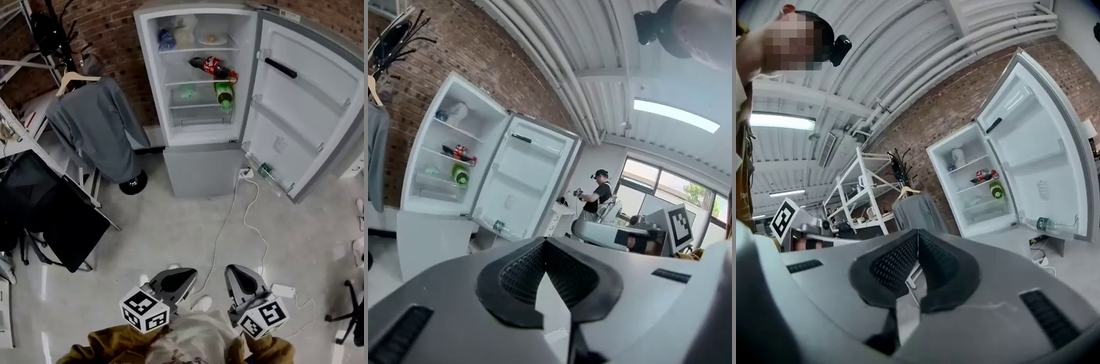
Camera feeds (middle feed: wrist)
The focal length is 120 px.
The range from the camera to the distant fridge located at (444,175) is 0.815 m.
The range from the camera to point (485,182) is 0.718 m.
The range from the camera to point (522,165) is 0.714 m.
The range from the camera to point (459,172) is 0.758 m.
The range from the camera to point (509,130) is 0.689 m.
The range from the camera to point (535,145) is 0.703 m.
